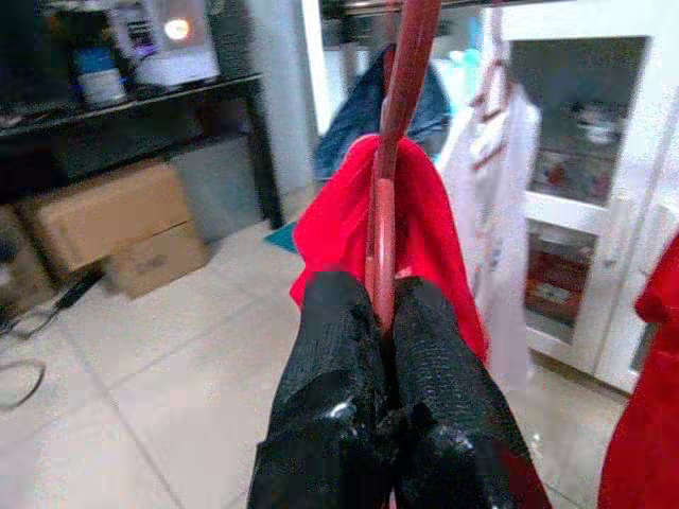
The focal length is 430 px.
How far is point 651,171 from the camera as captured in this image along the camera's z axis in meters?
0.792

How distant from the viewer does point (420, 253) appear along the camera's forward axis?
13.8 centimetres

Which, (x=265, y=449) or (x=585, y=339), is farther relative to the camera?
(x=585, y=339)

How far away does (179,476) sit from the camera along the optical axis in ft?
3.165

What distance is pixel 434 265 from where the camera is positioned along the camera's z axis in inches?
5.53

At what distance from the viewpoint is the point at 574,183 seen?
1.016m

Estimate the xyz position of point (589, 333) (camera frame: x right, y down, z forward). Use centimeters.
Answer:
(59.4, 19.8, 101.1)

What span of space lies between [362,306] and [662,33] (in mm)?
898

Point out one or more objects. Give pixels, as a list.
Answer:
- red hanger [389,160]

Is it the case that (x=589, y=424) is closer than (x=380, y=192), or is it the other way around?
(x=380, y=192)

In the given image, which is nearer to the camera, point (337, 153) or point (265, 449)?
point (265, 449)

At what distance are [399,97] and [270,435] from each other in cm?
6.3

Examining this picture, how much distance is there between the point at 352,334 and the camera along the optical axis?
7.0 centimetres

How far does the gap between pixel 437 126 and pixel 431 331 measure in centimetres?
49.9

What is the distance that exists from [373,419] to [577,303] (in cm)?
117.5

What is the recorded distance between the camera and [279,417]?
62 millimetres

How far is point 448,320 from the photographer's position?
0.256 ft

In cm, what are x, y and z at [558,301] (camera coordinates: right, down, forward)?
(57.1, 13.4, 110.8)
